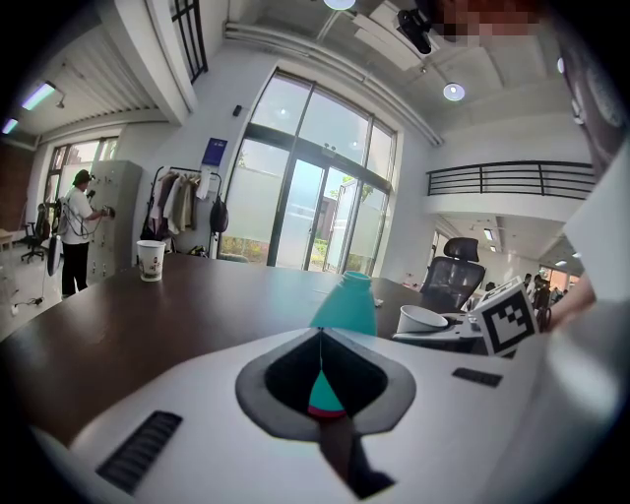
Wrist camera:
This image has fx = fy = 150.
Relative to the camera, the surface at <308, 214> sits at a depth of 9.1 feet.
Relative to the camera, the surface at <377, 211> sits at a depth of 11.1 feet.
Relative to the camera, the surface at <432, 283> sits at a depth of 3.6 feet.
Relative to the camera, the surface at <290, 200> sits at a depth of 8.6 feet.
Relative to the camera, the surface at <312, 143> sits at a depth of 8.1 feet.
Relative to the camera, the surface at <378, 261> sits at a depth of 11.3 feet.
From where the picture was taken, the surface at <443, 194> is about 9.9 feet away.
